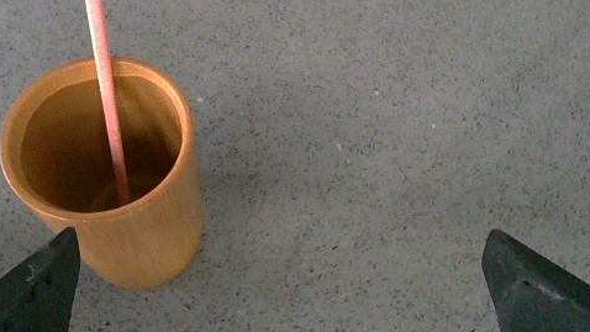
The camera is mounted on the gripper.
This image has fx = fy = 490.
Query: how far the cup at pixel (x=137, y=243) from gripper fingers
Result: 13.8 cm
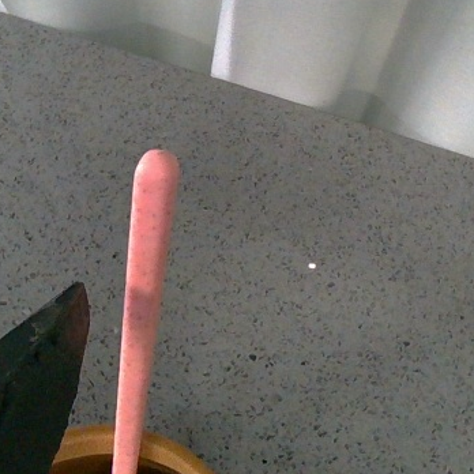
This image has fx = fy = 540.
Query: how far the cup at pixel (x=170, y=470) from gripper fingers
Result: 8.2 cm
